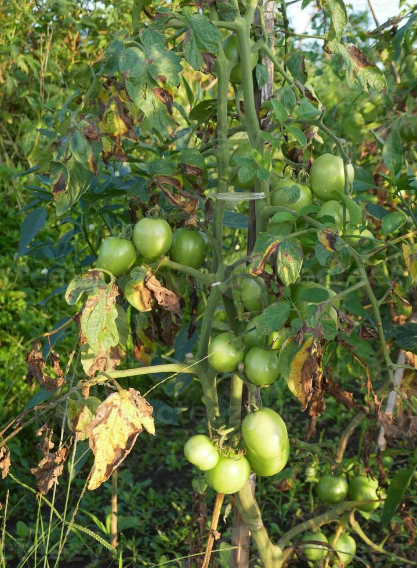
- To pick up the green tomato at (265, 433), how wide is it across?
A) 0.090 m
B) 0.140 m
C) 0.057 m
D) 0.036 m
- C) 0.057 m
- Tell me the actual length of the cluster of green tomatoes at (151, 246).
A) 0.085 m
B) 0.136 m
- B) 0.136 m
- How long is the green leaf at (393, 150), as best you can tell?
A) 0.018 m
B) 0.029 m
C) 0.073 m
D) 0.046 m
- C) 0.073 m
- Please tell me the depth of the cluster of green tomatoes at (151, 246) as seen from the camera.
A) 2.036 m
B) 1.094 m
- B) 1.094 m
